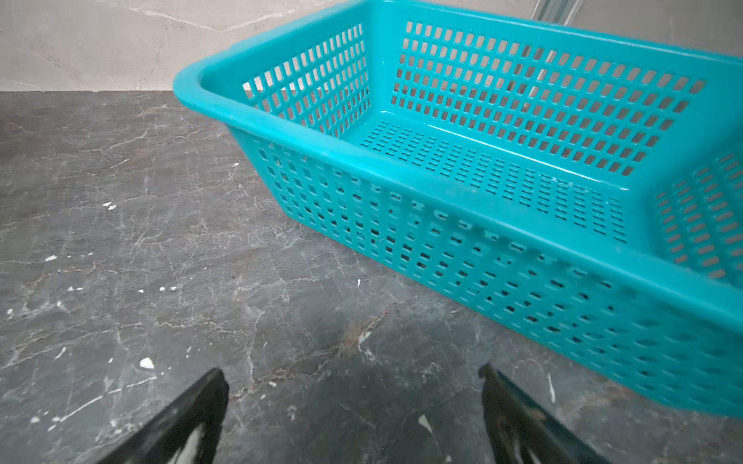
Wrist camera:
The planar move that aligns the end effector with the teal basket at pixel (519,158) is 173 mm right and 29 mm up.
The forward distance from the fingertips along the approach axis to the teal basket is 223 mm.
